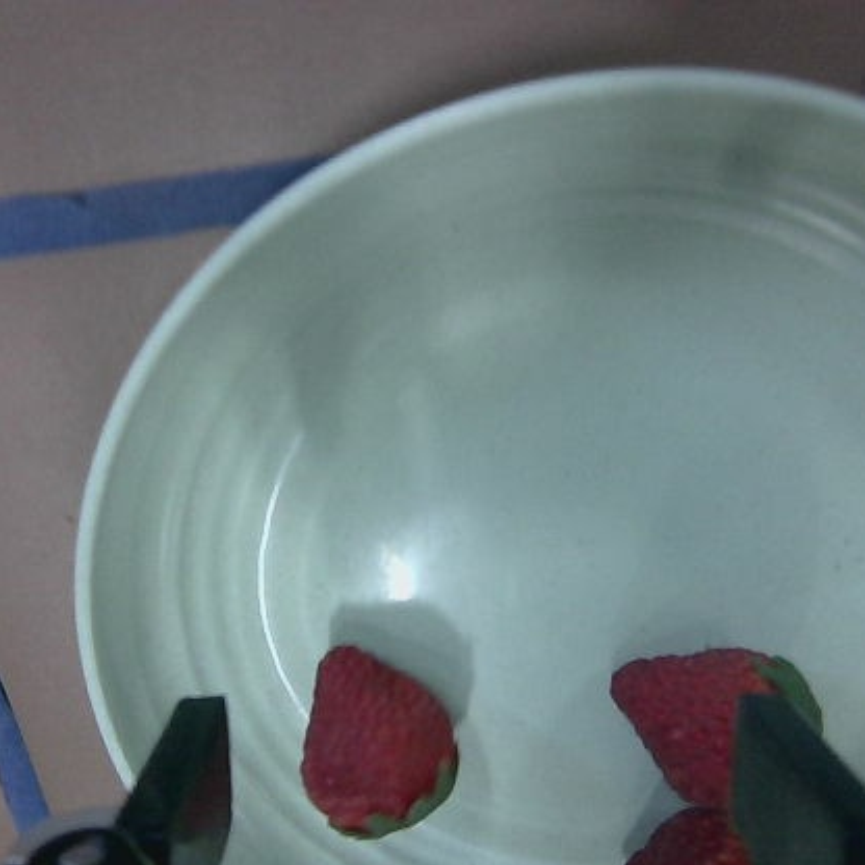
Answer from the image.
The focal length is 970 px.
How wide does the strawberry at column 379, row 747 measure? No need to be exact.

approx. 32 millimetres

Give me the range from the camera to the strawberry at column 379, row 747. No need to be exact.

approx. 191 millimetres

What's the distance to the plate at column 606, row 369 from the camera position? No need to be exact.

approx. 174 millimetres

